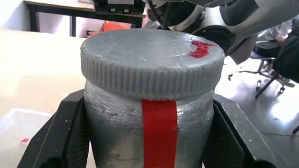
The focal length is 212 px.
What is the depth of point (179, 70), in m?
0.057
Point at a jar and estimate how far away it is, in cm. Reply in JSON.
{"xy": [149, 149], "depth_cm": 6.5}
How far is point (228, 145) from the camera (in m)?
0.066
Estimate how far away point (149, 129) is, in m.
0.062
